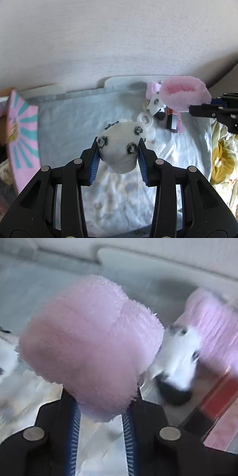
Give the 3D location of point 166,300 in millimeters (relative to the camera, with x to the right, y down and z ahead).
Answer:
(51, -60, 287)

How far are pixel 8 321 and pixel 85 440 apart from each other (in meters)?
0.177

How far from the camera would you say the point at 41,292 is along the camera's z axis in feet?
1.077

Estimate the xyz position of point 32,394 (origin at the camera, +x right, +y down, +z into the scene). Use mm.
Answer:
(-97, 46, 302)

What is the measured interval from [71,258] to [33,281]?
0.193ft

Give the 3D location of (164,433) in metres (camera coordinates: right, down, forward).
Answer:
(0.014, 0.023, 0.079)

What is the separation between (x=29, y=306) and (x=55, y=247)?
8.5 cm

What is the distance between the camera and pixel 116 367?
96mm

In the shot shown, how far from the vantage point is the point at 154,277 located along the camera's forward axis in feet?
0.969

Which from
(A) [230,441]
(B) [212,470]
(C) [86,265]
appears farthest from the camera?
(C) [86,265]

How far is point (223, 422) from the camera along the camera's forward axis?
0.785 feet

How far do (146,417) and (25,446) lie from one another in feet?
0.131

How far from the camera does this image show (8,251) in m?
0.357

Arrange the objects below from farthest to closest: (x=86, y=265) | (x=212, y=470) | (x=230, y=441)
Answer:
(x=86, y=265)
(x=230, y=441)
(x=212, y=470)

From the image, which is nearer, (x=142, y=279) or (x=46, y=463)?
(x=46, y=463)

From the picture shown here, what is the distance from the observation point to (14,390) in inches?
12.14

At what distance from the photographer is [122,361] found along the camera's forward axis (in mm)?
97

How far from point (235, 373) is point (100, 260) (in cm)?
19.9

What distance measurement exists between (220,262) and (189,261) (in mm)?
33

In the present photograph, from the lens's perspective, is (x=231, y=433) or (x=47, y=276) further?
(x=47, y=276)

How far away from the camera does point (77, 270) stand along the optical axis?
0.323 meters

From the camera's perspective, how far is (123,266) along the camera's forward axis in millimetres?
303

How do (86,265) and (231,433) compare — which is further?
(86,265)
